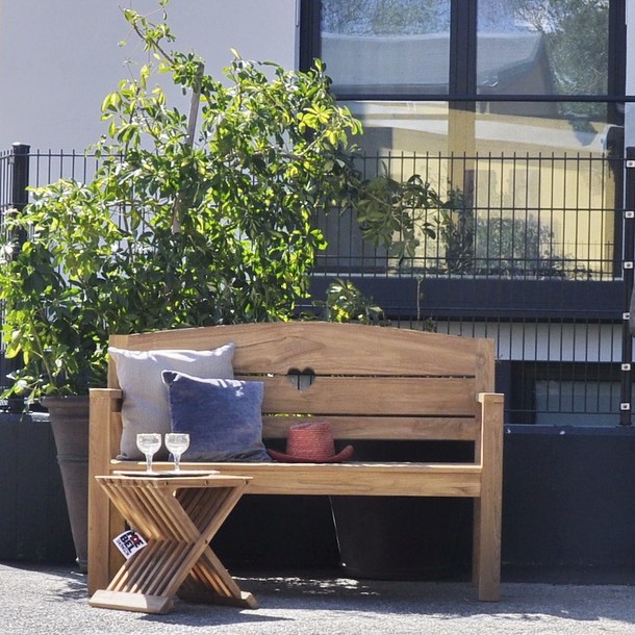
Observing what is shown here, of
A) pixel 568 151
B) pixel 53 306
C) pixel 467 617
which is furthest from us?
pixel 568 151

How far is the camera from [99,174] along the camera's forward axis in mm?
11300

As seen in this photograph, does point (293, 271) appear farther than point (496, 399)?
Yes

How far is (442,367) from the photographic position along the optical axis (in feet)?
34.4

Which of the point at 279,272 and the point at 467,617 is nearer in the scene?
the point at 467,617

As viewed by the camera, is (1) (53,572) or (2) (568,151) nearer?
(1) (53,572)

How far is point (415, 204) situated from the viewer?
38.8 ft

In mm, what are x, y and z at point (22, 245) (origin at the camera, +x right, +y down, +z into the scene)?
(-1369, -336, 11161)

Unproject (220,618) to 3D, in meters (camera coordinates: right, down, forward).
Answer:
(-0.34, 1.07, 8.51)

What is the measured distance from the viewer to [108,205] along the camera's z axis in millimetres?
11030

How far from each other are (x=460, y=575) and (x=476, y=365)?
1.22m

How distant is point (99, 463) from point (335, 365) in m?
1.41

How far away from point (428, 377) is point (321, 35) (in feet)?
20.2

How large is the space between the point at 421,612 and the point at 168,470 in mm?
1172

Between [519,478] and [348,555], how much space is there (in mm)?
1104

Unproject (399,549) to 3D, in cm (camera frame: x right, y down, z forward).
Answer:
(36, 102, 1058)

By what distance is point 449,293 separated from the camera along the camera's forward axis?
12636mm

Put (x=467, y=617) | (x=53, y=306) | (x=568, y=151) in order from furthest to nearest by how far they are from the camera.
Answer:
(x=568, y=151), (x=53, y=306), (x=467, y=617)

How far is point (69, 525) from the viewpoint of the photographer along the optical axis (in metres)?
11.4

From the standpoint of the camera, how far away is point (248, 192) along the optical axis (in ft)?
37.0

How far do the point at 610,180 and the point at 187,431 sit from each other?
6464 millimetres

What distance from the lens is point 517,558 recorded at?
11.5 meters

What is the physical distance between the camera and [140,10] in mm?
16022
